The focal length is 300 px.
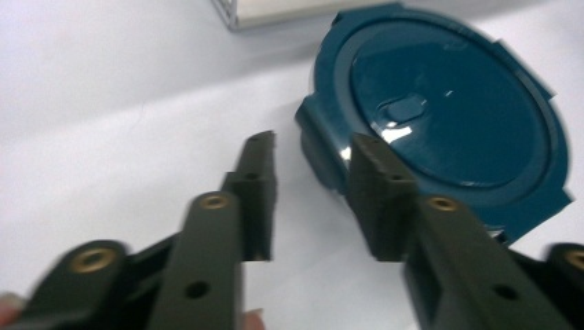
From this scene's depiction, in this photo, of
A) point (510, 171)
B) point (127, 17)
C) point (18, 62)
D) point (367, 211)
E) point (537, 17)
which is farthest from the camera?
point (537, 17)

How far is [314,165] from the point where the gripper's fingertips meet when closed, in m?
0.087

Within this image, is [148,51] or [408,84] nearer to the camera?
[408,84]

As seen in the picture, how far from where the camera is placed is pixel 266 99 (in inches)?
8.82

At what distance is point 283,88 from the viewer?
232 millimetres

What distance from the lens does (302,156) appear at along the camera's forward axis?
8.21 inches

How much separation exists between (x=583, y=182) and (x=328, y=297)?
24.4 centimetres

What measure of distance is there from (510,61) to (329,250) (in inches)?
6.56

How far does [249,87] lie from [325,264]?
138 millimetres

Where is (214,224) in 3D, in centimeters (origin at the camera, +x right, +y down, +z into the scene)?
(-1.8, 1.4, 6.8)

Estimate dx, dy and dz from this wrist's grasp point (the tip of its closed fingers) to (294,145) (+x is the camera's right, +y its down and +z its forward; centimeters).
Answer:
(-0.3, -1.0, 10.3)

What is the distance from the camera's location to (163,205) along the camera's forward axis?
174 mm

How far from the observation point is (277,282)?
0.166 metres

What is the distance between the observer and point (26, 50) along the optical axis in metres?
0.202

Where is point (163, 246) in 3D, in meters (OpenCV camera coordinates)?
(-0.031, 0.019, 0.070)

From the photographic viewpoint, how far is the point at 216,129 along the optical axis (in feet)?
0.669

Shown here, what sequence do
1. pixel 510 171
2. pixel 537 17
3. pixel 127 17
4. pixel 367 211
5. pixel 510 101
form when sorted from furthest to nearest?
pixel 537 17 > pixel 127 17 > pixel 510 101 > pixel 510 171 > pixel 367 211

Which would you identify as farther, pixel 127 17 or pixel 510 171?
pixel 127 17

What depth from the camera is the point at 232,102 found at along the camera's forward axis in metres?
0.217

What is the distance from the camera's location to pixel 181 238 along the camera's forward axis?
2.49 inches

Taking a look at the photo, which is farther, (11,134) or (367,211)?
(11,134)

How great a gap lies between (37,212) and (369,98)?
0.610ft

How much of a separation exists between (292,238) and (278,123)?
0.084 meters

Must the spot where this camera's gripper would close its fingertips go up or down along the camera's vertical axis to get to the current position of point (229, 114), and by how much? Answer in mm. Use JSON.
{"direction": "up", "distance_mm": 31}

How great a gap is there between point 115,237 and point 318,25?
23.5 cm

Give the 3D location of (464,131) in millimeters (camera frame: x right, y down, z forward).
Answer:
(89, -18, 154)

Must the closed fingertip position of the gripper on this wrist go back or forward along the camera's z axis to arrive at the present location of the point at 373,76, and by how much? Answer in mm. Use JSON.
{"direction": "forward", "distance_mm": 52}
